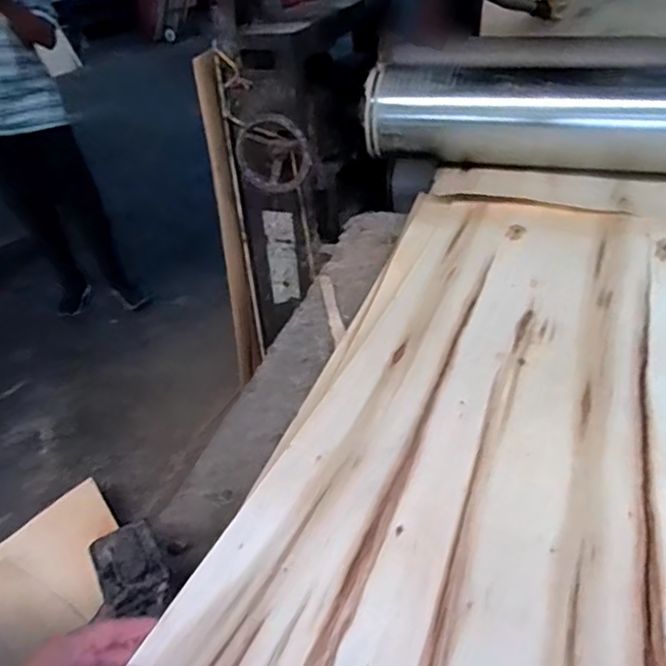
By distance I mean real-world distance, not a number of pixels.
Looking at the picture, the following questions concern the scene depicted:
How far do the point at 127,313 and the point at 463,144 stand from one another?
1812 millimetres

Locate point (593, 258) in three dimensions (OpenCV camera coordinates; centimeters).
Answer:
(46.6, -13.4, 102.6)

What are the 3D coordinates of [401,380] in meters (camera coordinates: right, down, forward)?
(0.097, 0.068, 0.814)

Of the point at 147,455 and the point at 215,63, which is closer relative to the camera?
the point at 215,63

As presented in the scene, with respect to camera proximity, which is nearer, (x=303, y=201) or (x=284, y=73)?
(x=284, y=73)

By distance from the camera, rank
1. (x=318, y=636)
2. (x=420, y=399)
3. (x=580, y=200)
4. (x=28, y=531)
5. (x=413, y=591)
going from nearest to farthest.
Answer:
(x=318, y=636) < (x=413, y=591) < (x=420, y=399) < (x=580, y=200) < (x=28, y=531)

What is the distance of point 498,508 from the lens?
64.1 cm

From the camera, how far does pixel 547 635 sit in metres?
0.520

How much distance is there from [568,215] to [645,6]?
1.746 meters

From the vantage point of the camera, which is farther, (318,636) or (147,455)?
(147,455)

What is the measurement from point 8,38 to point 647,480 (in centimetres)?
217.2

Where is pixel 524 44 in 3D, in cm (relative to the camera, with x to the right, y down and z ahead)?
(40.4, -60.7, 120.8)

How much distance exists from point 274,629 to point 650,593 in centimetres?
36.2

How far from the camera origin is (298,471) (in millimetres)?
649

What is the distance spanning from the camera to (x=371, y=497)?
627mm

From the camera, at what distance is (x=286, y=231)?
132.0 cm

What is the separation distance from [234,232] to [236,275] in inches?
4.59

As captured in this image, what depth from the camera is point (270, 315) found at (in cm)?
146.8

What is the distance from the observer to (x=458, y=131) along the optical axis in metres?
1.276

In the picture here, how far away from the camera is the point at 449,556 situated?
1.909 ft

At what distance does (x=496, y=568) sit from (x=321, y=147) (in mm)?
1019

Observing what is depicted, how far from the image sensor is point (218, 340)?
100.25 inches

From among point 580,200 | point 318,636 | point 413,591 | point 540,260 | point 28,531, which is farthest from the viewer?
point 28,531
